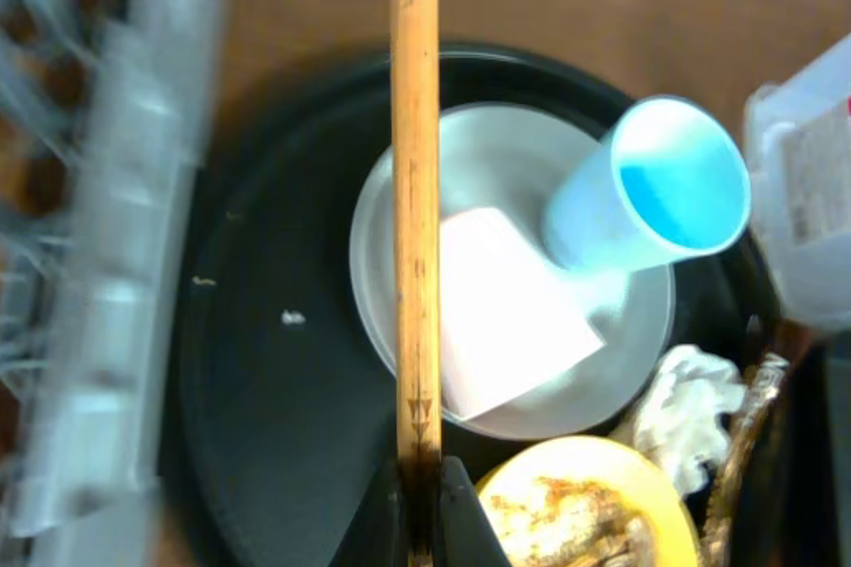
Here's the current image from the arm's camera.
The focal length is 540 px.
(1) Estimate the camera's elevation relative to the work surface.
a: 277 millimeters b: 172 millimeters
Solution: a
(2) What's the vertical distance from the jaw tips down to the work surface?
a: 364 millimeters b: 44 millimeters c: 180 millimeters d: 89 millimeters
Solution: c
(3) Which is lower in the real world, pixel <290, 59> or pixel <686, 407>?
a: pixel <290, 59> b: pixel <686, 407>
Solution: a
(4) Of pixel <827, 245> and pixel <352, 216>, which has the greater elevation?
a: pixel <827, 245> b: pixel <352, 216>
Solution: a
